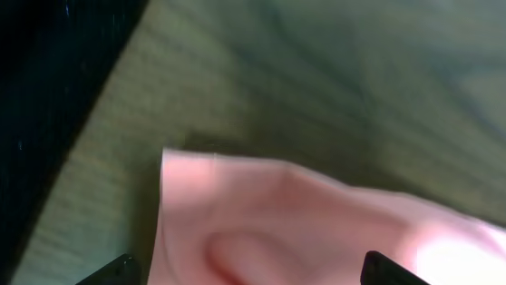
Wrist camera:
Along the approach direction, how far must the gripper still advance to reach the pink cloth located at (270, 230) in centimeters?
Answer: Approximately 3.1 cm
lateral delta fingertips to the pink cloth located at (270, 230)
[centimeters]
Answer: Right: 1.2 cm
